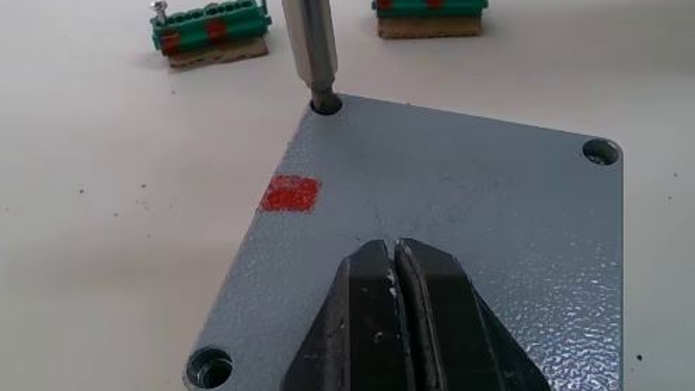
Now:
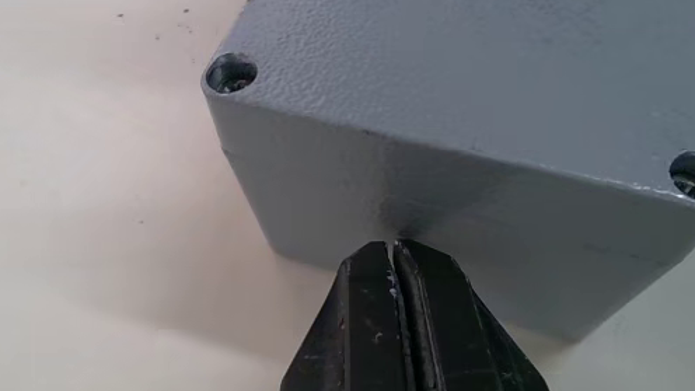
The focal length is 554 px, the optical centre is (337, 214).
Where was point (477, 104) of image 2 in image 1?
hidden
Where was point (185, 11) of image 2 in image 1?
[142, 187]
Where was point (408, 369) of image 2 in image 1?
on the gripper
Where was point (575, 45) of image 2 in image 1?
hidden
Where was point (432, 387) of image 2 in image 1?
on the gripper
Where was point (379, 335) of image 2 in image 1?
on the gripper
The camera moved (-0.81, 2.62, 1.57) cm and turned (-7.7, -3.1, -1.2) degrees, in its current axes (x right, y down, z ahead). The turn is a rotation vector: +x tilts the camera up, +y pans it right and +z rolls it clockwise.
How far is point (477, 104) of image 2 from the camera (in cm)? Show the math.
Same point in image 1: hidden, so can't triangulate
Depth by eye ~ 7.4 cm
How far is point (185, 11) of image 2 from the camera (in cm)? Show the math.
Same point in image 1: (142, 187)
Lens distortion: small
Without the rotation = (142, 187) rotated by (7.7, 3.1, 1.2) degrees = (174, 109)
Parallax in y = 109 - 11 = 98 px
Pixels from centre = 109 - 214 = -105 px
Depth = (focal length * move down - pixels from centre * move ahead) / parallax = (554 * 2.62 - (-105) * 1.57) / 98 = (1451.48 - (-164.85)) / 98 = 1616.33 / 98 = 16.5 cm
